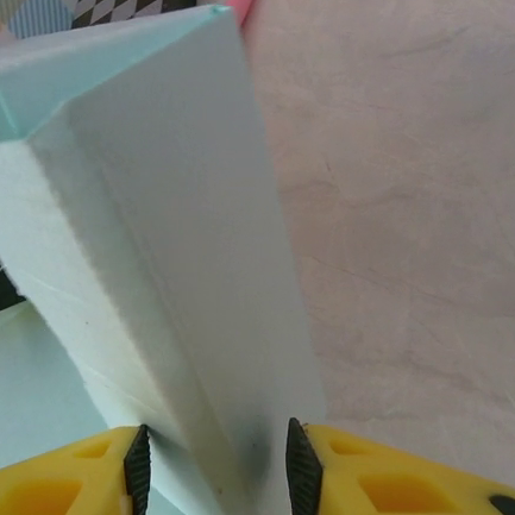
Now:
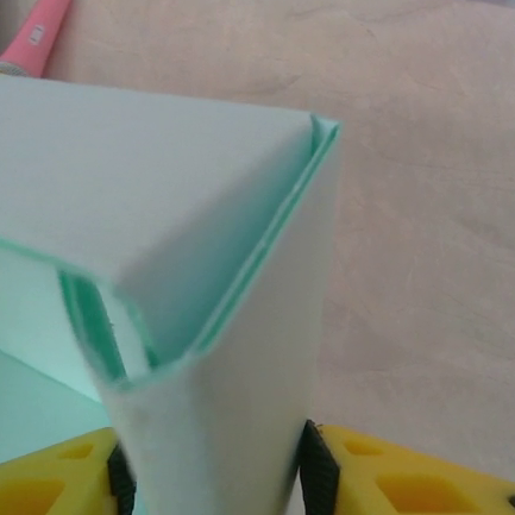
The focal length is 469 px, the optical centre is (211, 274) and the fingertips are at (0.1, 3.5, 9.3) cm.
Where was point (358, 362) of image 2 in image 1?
[499, 307]
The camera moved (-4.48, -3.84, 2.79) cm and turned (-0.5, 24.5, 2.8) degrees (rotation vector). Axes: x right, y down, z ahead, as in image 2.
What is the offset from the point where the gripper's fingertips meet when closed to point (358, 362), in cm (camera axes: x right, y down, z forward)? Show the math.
Match in image 1: (499, 307)
Lens distortion: small
Without the rotation = (499, 307) rotated by (0.5, -24.5, -2.8) degrees = (270, 291)
Disparity in x = 270 − 358 = -88 px
Pixels from centre = 270 − 211 = 59 px
Depth = (focal length × move right − pixels from centre × move ahead) ÷ disparity = (469 × (-4.48) − 59 × 2.79) ÷ (-88) = (-2101.12 − 164.61) ÷ (-88) = -2265.73 ÷ (-88) = 25.7 cm
Right of the camera = (x − centre x) × depth ÷ focal length = (358 − 211) × 25.7 ÷ 469 = 8.1 cm
Down from the camera = (y − centre y) × depth ÷ focal length = (362 − 274) × 25.7 ÷ 469 = 4.8 cm
From the fingertips = (right, down, depth) − fingertips = (8.1, 4.8, 25.7) − (0.1, 3.5, 9.3) = (8.0, 1.3, 16.4) cm
Between the fingers? no
